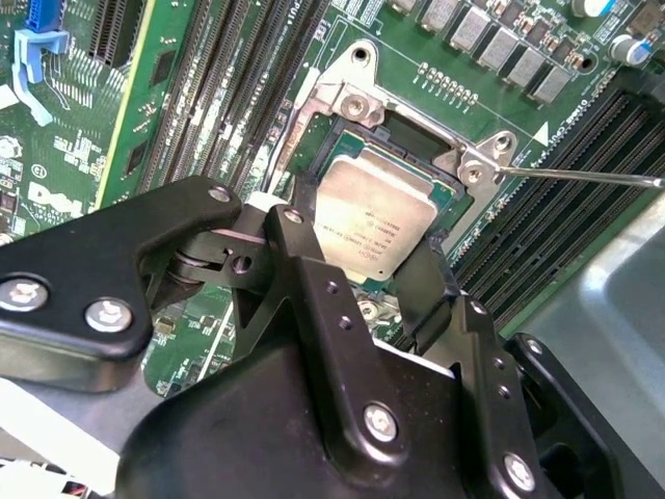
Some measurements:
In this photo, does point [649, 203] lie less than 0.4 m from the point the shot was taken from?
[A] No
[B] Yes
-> [B] Yes
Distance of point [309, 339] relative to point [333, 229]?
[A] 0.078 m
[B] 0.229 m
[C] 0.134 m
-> [A] 0.078 m
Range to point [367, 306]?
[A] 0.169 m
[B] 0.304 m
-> [A] 0.169 m
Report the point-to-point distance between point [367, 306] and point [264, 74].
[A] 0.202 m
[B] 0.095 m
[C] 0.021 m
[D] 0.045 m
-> [B] 0.095 m
